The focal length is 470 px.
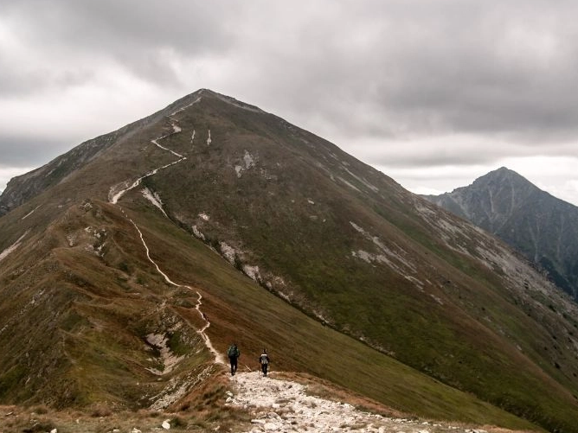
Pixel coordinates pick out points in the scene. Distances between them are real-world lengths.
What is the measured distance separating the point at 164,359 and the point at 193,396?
1927cm

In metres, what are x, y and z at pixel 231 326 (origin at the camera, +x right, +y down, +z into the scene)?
(-7.94, 15.08, 63.67)

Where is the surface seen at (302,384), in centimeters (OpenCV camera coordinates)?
(99, 1308, 3648)

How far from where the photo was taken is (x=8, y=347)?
6100cm

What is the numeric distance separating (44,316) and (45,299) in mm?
4458

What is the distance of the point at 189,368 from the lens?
43.9m

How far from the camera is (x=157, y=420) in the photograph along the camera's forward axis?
27.0 metres

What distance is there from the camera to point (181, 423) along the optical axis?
26446 mm

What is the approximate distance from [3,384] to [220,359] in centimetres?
2721

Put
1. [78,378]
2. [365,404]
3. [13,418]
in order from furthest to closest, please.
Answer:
[78,378] > [365,404] > [13,418]

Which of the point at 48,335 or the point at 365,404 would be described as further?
the point at 48,335

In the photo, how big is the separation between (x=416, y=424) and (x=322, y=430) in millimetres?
6886

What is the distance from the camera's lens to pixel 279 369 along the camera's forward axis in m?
54.8

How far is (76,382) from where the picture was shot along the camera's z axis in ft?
135

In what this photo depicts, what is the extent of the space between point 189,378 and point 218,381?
684 centimetres

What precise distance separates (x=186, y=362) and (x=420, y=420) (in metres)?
24.7

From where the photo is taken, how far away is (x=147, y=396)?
40.1 m

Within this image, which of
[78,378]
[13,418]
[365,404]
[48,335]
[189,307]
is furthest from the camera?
[189,307]

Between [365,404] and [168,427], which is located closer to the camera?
[168,427]

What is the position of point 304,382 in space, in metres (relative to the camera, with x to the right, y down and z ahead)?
(1.15, 13.26, 37.37)

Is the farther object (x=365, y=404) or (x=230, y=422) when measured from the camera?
(x=365, y=404)

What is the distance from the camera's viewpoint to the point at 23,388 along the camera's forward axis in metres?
47.1

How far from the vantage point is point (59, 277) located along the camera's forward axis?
69839 mm
